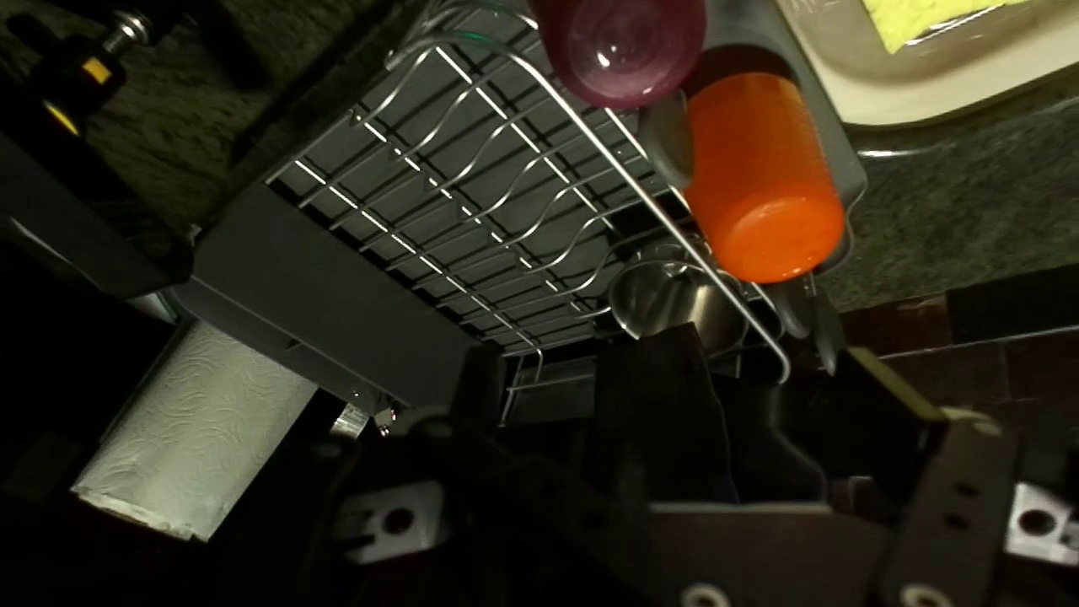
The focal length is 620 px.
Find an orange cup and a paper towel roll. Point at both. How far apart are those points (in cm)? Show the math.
Orange cup: pixel (762, 181), depth ≈ 26.6 cm
Paper towel roll: pixel (203, 429), depth ≈ 56.9 cm
Offset across the image ≈ 44.0 cm
Depth offset = 56.9 - 26.6 = 30.3 cm
Total distance = sqrt(offset across the image^2 + depth offset^2) = sqrt(44.0^2 + 30.3^2) = 53.4 cm
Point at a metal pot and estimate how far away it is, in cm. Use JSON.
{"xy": [675, 294], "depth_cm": 42.7}
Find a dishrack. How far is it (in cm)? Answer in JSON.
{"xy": [473, 185], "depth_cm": 45.6}
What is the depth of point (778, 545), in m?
0.088
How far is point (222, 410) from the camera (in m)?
0.584
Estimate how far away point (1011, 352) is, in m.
0.421
